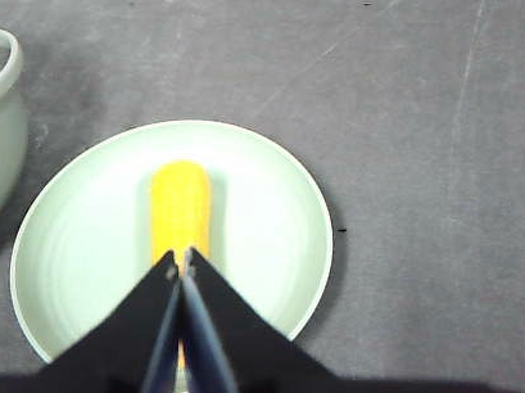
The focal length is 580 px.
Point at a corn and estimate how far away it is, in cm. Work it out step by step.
Location: (182, 204)
Opposite edges: (150, 211), (211, 211)
Apparent span = 211 - 150 = 61 px
Physical span ≈ 3.8 cm
Distance = focal length × physical span / apparent span = 580 × 3.8 / 61 = 36.1 cm
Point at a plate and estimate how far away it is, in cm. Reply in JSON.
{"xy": [69, 245], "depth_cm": 39.2}
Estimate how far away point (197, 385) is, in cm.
10.5
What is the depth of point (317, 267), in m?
0.335
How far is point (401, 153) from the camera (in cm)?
40.6
